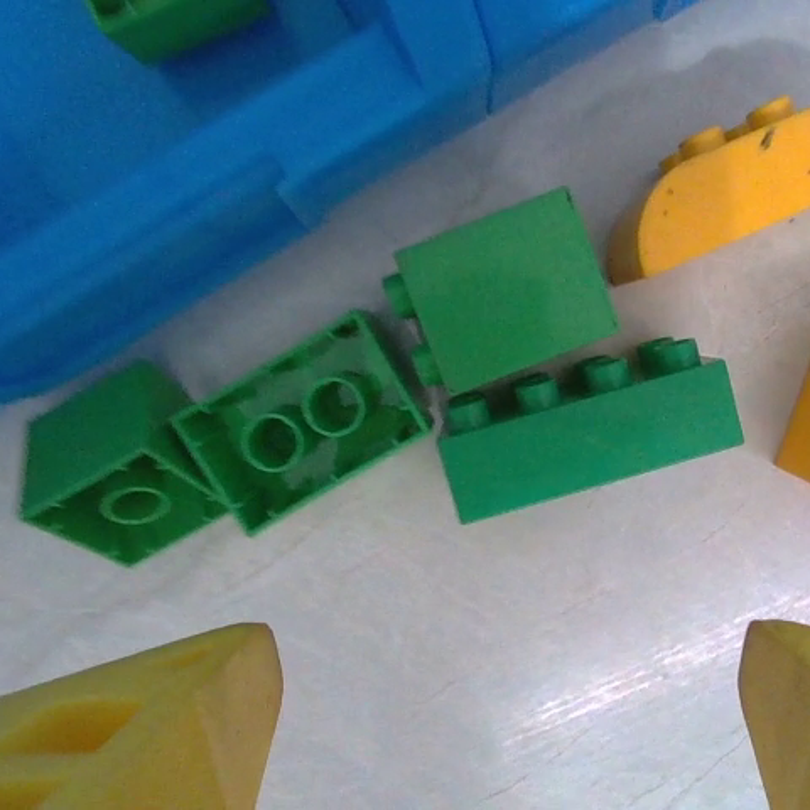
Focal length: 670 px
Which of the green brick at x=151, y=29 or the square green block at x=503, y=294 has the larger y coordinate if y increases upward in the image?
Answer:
The green brick.
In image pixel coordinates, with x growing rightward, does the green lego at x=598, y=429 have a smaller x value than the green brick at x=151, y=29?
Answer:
No.
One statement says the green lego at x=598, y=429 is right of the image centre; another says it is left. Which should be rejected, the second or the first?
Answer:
The second.
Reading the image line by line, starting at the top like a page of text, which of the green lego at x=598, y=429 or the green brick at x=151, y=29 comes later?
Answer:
The green lego.
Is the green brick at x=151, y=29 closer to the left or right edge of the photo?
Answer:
Left.
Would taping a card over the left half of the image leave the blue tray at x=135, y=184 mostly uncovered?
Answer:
No.
